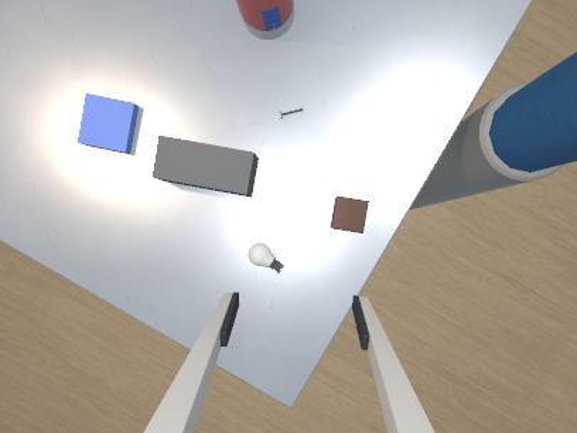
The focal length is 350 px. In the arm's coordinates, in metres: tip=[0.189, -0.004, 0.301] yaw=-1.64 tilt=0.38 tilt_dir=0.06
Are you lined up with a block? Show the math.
Block: pixel (205, 166)
Going straight down, the gripper lands at: (309, 254)
Gap right in the picture ≈ -0.098 m
Gap up in the picture ≈ 0.079 m
Picture right, in the arm's axes = (cos(yaw), sin(yaw)) = (cos(-1.64), sin(-1.64)) = (-0.069, -0.998)
Picture up, in the arm's axes = (-sin(yaw), cos(yaw)) = (0.998, -0.069)
Move = gap right · picture right + gap up · picture up = -0.098 · (-0.069, -0.998) + 0.079 · (0.998, -0.069) = (0.086, 0.092) m
Goal = tip + move = (0.189, -0.004) + (0.086, 0.092) = (0.275, 0.088) m
Distance to move = √(0.086² + 0.092²) = 0.126 m
Lined up (within 0.02 m)? 0.126 ≥ 0.02, so no
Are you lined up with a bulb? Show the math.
Bulb: pixel (263, 258)
Going straight down, the gripper lands at: (309, 254)
Gap right in the picture ≈ -0.043 m
Gap up in the picture ≈ -0.005 m
Picture right, in the arm's axes = (cos(yaw), sin(yaw)) = (cos(-1.64), sin(-1.64)) = (-0.069, -0.998)
Picture up, in the arm's axes = (-sin(yaw), cos(yaw)) = (0.998, -0.069)
Move = gap right · picture right + gap up · picture up = -0.043 · (-0.069, -0.998) + (-0.005) · (0.998, -0.069) = (-0.002, 0.043) m
Goal = tip + move = (0.189, -0.004) + (-0.002, 0.043) = (0.187, 0.039) m
Distance to move = √((-0.002)² + 0.043²) = 0.043 m
Lined up (within 0.02 m)? 0.043 ≥ 0.02, so no
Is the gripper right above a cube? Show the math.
Cube: pixel (350, 214)
Going straight down, the gripper lands at: (309, 254)
Gap right in the picture ≈ 0.036 m
Gap up in the picture ≈ 0.040 m
Picture right, in the arm's axes = (cos(yaw), sin(yaw)) = (cos(-1.64), sin(-1.64)) = (-0.069, -0.998)
Picture up, in the arm's axes = (-sin(yaw), cos(yaw)) = (0.998, -0.069)
Move = gap right · picture right + gap up · picture up = 0.036 · (-0.069, -0.998) + 0.040 · (0.998, -0.069) = (0.037, -0.039) m
Goal = tip + move = (0.189, -0.004) + (0.037, -0.039) = (0.226, -0.043) m
Distance to move = √(0.037² + (-0.039)²) = 0.054 m
Lined up (within 0.02 m)? 0.054 ≥ 0.02, so no
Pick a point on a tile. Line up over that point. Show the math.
Tile: pixel (108, 123)
Going straight down, the gripper lands at: (309, 254)
Gap right in the picture ≈ -0.201 m
Gap up in the picture ≈ 0.120 m
Picture right, in the arm's axes = (cos(yaw), sin(yaw)) = (cos(-1.64), sin(-1.64)) = (-0.069, -0.998)
Picture up, in the arm's axes = (-sin(yaw), cos(yaw)) = (0.998, -0.069)
Move = gap right · picture right + gap up · picture up = -0.201 · (-0.069, -0.998) + 0.120 · (0.998, -0.069) = (0.134, 0.192) m
Goal = tip + move = (0.189, -0.004) + (0.134, 0.192) = (0.323, 0.188) m
Distance to move = √(0.134² + 0.192²) = 0.234 m
Lined up to begin with (within 0.02 m)? 0.234 ≥ 0.02, so no
